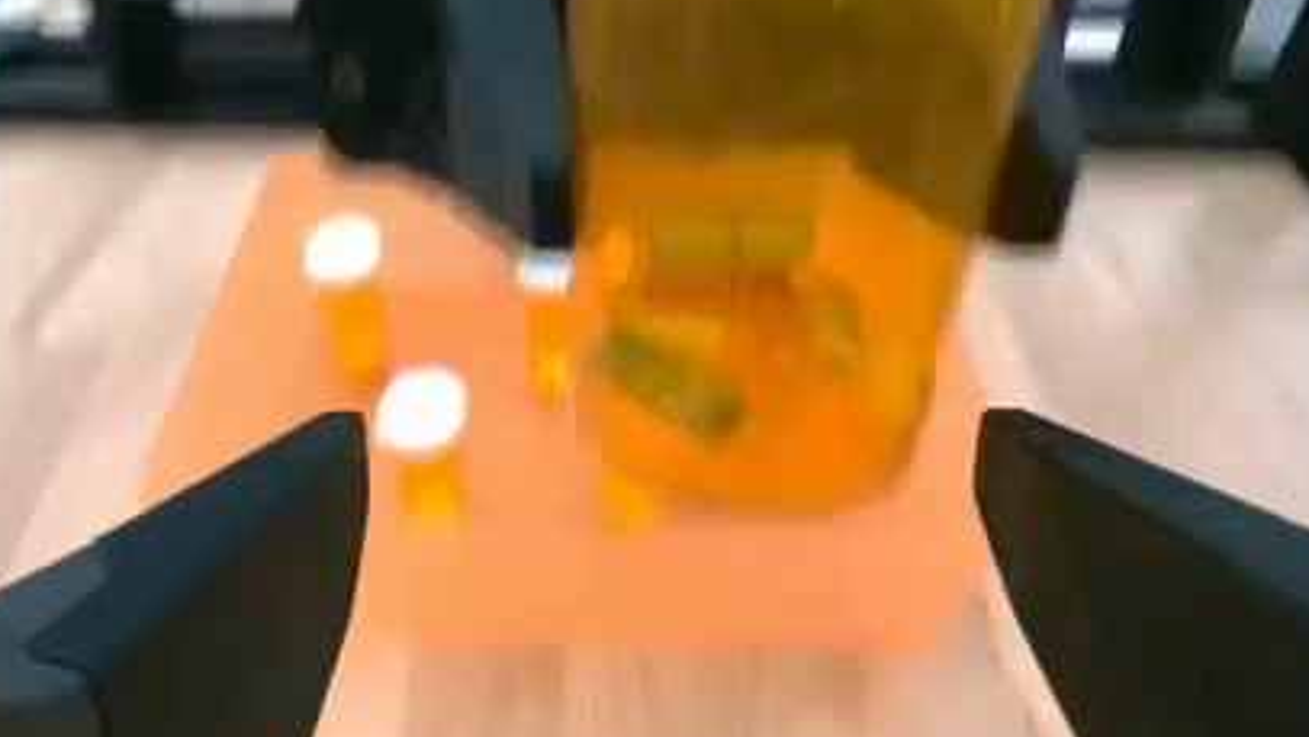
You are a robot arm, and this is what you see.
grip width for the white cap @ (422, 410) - 2.6 cm
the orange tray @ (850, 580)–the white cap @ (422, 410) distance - 13.6 cm
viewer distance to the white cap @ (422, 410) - 31.9 cm
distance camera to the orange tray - 30.0 cm
